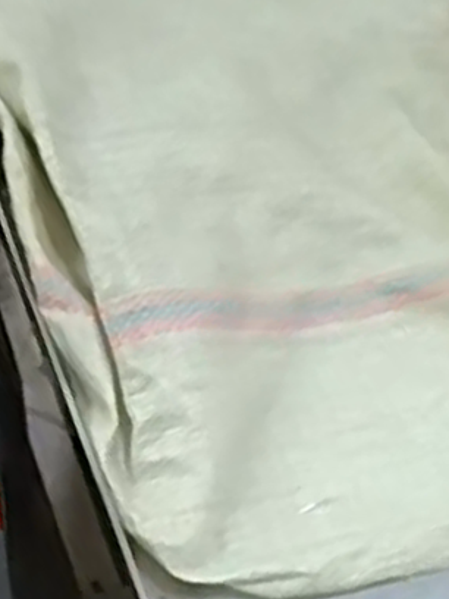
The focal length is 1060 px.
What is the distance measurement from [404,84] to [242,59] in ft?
0.388

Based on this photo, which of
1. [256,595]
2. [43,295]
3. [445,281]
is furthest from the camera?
[445,281]

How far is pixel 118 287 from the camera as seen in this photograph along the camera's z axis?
574 mm

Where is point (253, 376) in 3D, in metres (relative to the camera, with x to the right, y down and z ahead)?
(0.016, 0.043, 0.590)

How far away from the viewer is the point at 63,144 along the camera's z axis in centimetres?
61.3

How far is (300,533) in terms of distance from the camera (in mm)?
557

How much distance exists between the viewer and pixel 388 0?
0.807 metres

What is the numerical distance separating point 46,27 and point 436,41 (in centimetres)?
29.1

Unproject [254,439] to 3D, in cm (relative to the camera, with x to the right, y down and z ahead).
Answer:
(1.6, 7.6, 57.6)

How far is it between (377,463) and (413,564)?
6.4cm

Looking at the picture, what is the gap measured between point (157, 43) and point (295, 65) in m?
0.095

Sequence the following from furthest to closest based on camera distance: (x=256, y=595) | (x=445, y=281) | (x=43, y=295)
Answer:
(x=445, y=281) → (x=43, y=295) → (x=256, y=595)

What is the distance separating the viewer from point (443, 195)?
2.293ft

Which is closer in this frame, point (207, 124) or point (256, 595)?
point (256, 595)

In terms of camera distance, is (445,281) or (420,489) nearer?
(420,489)

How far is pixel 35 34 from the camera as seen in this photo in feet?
2.195

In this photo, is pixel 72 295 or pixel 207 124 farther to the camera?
pixel 207 124

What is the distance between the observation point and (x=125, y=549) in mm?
532

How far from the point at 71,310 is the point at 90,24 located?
215mm

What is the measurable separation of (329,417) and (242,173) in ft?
0.528

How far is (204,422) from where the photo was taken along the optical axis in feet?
1.826

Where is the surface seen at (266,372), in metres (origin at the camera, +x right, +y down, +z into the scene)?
(0.024, 0.041, 0.598)

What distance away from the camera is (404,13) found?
2.648ft
